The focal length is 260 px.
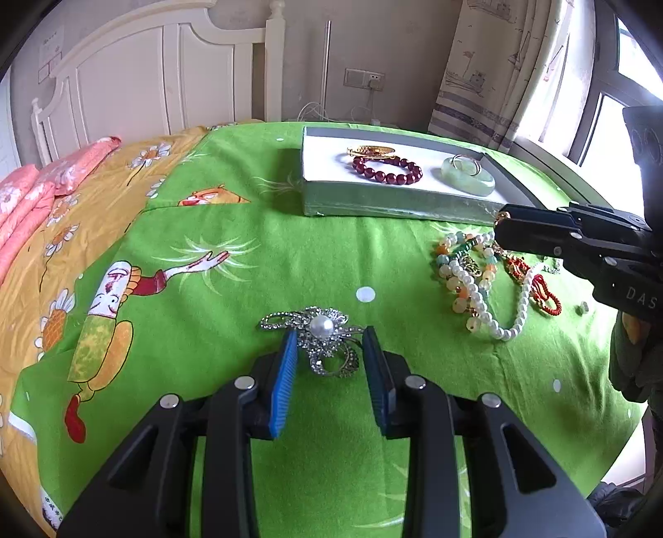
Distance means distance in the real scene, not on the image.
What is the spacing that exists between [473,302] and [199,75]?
118.0 cm

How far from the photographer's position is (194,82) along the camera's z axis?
726mm

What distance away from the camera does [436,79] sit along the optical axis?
85.0 centimetres

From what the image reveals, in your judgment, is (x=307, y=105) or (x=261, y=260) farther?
(x=307, y=105)

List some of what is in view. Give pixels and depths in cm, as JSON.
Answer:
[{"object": "pearl brooch", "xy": [321, 337], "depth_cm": 12.2}]

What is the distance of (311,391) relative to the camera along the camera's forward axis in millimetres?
116

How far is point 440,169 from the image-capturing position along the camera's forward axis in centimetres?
29.3

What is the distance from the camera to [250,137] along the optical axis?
1.131 ft

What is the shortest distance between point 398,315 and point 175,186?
262mm

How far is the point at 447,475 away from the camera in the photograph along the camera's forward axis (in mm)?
39

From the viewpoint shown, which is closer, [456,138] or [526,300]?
[526,300]

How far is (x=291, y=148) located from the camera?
31.4cm

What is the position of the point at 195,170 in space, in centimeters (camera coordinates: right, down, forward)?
(-16.4, -12.4, 26.2)

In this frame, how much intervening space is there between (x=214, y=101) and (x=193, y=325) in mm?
1089

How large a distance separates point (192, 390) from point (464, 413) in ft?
0.40

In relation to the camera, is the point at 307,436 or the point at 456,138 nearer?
the point at 307,436

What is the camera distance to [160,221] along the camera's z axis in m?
0.20

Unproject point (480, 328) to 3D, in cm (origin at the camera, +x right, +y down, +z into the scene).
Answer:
(10.0, 3.7, 14.6)
